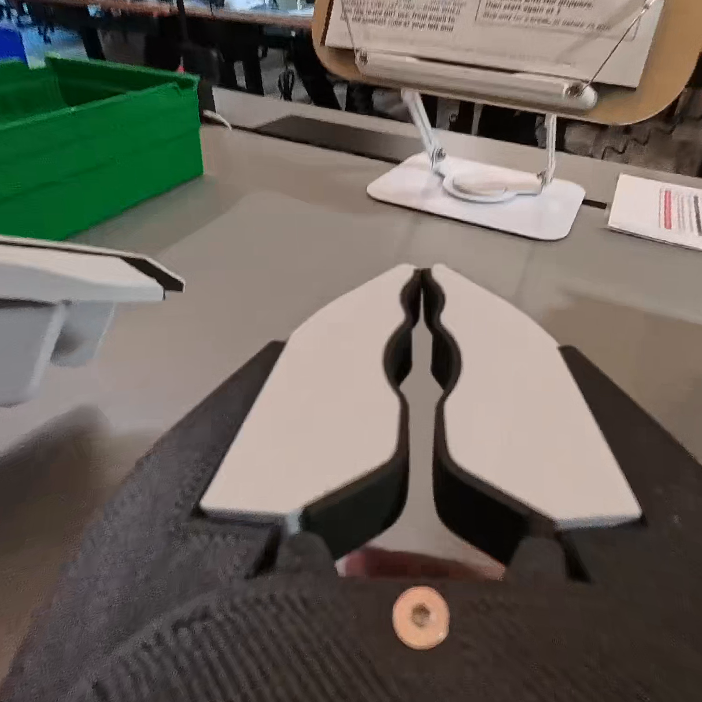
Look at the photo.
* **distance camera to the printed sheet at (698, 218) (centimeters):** 44.5
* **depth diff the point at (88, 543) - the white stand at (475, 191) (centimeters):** -41.0
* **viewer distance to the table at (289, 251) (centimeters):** 41.9
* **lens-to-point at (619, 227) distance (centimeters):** 42.8
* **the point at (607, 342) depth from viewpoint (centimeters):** 31.1
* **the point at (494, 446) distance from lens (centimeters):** 7.5
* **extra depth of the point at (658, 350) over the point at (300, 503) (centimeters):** 23.1
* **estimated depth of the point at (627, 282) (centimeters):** 36.4
